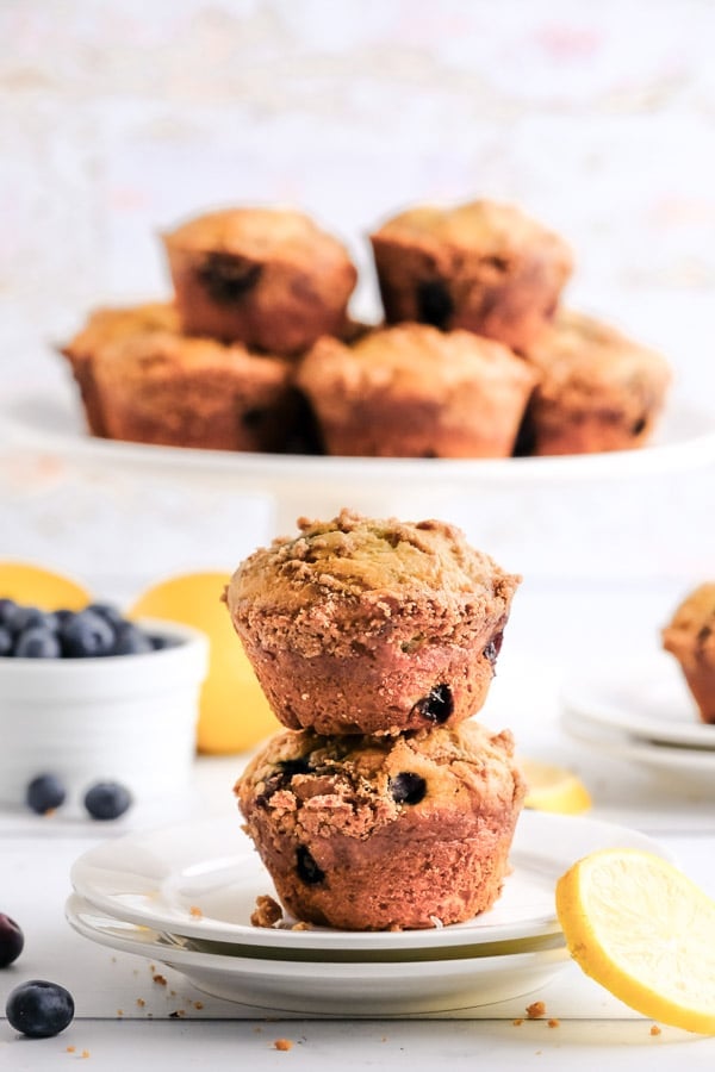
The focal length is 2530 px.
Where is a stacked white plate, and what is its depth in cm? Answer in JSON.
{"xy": [324, 965], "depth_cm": 61.4}
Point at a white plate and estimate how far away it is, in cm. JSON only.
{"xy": [237, 883], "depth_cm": 69.6}
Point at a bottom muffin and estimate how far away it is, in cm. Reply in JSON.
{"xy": [385, 823], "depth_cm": 65.5}
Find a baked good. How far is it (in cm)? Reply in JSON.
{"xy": [372, 624], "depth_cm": 64.9}
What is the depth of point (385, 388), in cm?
93.8
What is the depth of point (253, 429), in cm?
96.6
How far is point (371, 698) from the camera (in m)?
0.655
